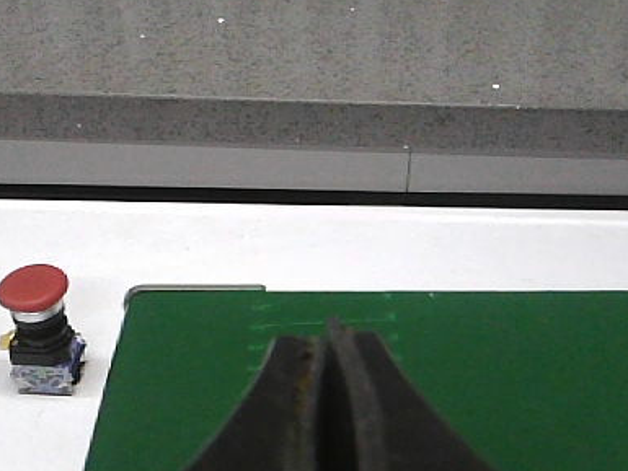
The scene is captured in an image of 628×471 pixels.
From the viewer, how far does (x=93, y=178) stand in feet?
2.129

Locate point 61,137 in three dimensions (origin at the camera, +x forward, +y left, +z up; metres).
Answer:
(0.622, 0.196, 0.076)

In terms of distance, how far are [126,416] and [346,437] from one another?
30.9cm

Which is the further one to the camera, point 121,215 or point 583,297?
point 121,215

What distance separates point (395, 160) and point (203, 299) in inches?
9.34

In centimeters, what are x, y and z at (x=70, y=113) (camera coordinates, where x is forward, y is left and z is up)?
(60.8, 18.5, 9.3)

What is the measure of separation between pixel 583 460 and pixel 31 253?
41.5 centimetres

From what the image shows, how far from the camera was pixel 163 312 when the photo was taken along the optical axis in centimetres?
44.6

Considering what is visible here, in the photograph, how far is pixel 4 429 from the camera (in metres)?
0.468

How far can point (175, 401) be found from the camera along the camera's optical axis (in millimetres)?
395

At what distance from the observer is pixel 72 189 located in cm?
65.5

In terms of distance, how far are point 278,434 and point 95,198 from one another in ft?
1.954

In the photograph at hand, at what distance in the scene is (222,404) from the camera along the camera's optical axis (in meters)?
0.395

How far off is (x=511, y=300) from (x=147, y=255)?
0.277m

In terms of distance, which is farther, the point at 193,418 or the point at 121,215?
the point at 121,215

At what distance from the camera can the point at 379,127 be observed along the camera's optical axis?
60.7 cm

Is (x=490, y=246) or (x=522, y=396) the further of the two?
(x=490, y=246)

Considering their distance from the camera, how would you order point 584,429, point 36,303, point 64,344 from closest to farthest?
point 584,429 < point 36,303 < point 64,344

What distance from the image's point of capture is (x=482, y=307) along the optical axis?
17.88 inches

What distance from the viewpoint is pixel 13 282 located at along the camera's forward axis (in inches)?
18.00

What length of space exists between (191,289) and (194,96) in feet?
0.619

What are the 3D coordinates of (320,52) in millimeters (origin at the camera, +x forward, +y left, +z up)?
(661, -5, 152)

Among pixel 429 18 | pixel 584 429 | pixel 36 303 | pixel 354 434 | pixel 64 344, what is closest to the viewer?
pixel 354 434
